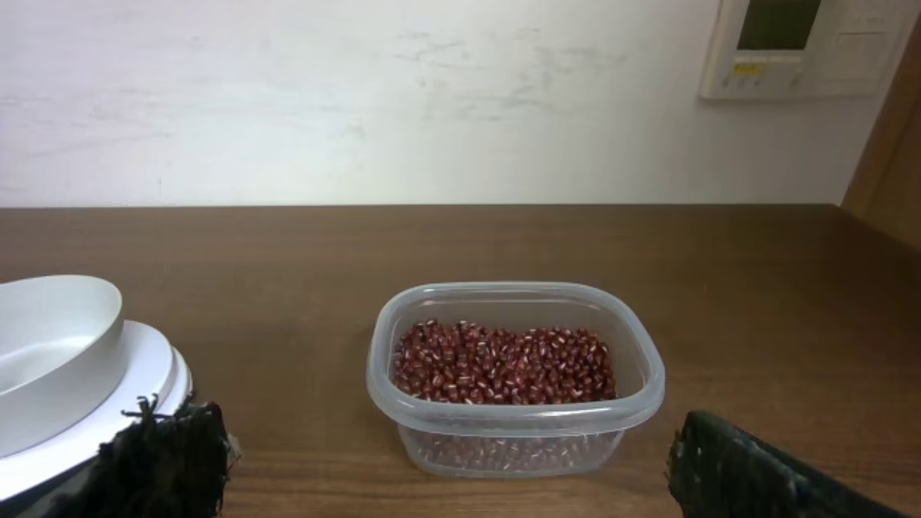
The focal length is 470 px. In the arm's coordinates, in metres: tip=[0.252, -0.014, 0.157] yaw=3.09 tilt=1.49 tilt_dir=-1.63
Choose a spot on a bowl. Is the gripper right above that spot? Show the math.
Bowl: pixel (49, 308)
Going straight down, the gripper lands: below the image
Error right in the image ≈ -0.266 m
Error up in the image ≈ 0.180 m
Image right, in the arm's axes = (cos(yaw), sin(yaw)) = (cos(3.09), sin(3.09)) = (-0.999, 0.052)
Image up, in the arm's axes = (-sin(yaw), cos(yaw)) = (-0.052, -0.999)
Move = error right × image right + error up × image up = -0.266 × (-0.999, 0.052) + 0.180 × (-0.052, -0.999) = (0.256, -0.194) m
New position = tip + move = (0.252, -0.014) + (0.256, -0.194) = (0.508, -0.208) m
Distance to move = √(0.256² + (-0.194)²) = 0.321 m
Lined up (within 0.02 m)? 0.321 ≥ 0.02, so no
